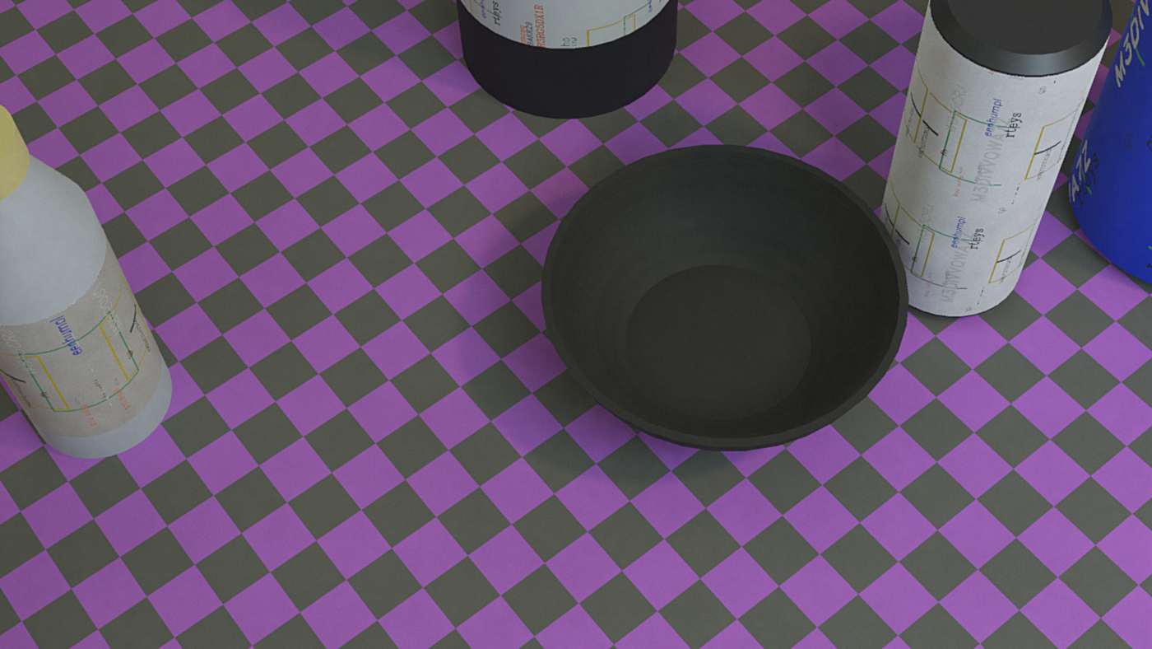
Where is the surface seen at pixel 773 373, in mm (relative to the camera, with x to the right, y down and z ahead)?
(69, 17, 537)

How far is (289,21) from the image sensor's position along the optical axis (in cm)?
64.1

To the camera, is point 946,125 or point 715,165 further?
point 715,165

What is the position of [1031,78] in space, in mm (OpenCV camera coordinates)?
(131, -71, 444)

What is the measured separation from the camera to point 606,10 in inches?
22.13

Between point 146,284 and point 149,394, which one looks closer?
point 149,394

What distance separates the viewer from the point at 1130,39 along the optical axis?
1.658 feet

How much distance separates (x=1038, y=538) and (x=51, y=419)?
1.070 ft

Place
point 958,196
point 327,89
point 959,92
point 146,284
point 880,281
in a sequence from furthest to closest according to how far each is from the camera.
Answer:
1. point 327,89
2. point 146,284
3. point 880,281
4. point 958,196
5. point 959,92

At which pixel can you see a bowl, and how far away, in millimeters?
(724,296), 555 millimeters

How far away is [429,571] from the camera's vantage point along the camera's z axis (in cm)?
50.4

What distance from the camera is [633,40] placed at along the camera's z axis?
0.583 metres

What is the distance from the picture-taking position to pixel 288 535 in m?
0.512

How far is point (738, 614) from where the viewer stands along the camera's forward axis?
49.3cm

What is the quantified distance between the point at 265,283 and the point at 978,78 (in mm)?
266

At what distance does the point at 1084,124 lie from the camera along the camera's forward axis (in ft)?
1.969

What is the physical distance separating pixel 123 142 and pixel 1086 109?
1.239 ft
